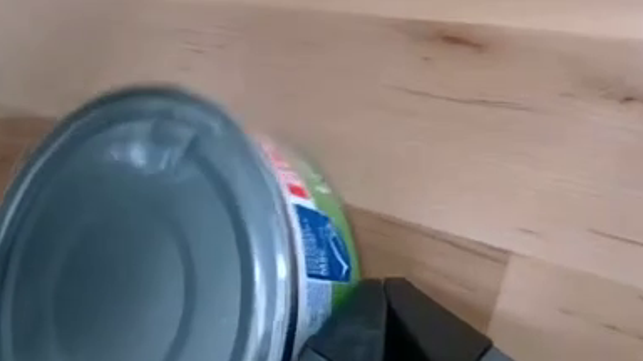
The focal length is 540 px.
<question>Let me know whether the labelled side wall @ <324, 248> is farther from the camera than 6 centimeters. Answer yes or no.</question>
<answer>yes</answer>
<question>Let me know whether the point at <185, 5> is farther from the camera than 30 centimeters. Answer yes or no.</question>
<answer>no</answer>
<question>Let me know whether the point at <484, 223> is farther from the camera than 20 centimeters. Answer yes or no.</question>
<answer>no</answer>
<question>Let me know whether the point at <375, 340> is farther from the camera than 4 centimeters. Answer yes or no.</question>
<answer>yes</answer>
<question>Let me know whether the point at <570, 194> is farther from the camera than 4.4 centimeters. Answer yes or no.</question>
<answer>yes</answer>
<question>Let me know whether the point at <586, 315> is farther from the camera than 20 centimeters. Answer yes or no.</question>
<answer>no</answer>
